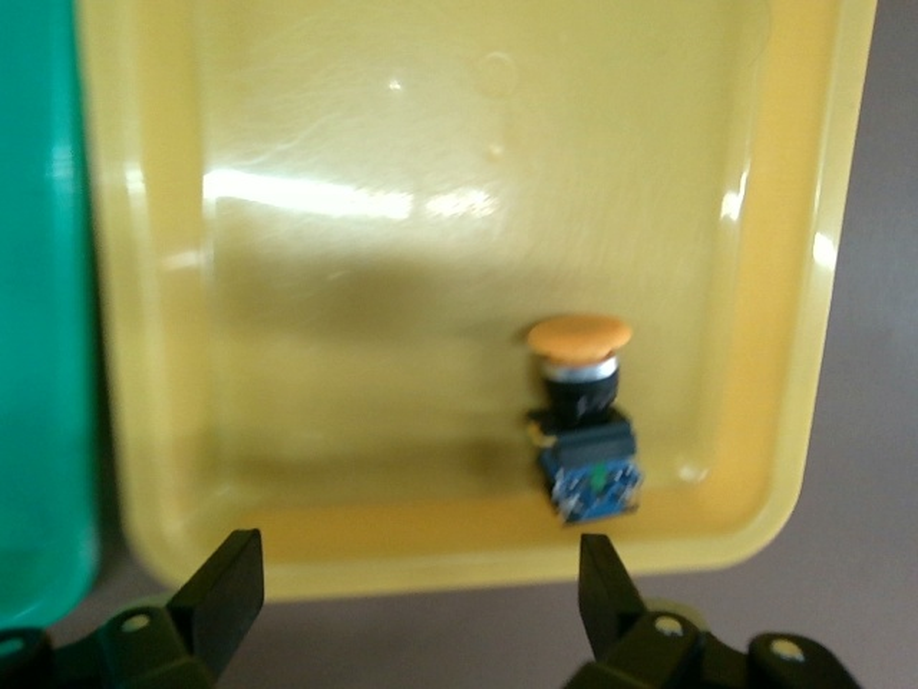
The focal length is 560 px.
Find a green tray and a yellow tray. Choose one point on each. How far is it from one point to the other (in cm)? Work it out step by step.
Green tray: pixel (46, 273), depth ≈ 19.4 cm
Yellow tray: pixel (349, 193), depth ≈ 21.0 cm
Offset in the image plane ≈ 10.9 cm
Depth offset = 21.0 − 19.4 = 1.6 cm
Straight-line distance = √(offset in the image plane² + depth offset²) = √(10.9² + 1.6²) = 11.0 cm
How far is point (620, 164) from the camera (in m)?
0.225
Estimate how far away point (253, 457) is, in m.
0.222
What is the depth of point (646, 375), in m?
0.245
